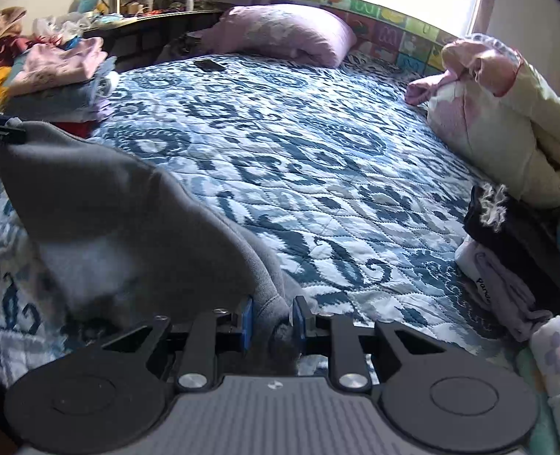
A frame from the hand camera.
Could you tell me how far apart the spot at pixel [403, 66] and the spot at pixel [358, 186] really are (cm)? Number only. 135.5
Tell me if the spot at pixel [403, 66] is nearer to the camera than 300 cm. Yep
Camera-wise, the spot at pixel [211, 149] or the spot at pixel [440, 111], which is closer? spot at pixel [211, 149]
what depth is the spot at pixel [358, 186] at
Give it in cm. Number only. 45.2
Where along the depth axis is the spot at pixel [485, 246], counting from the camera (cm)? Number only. 30.0
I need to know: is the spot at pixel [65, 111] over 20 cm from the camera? Yep
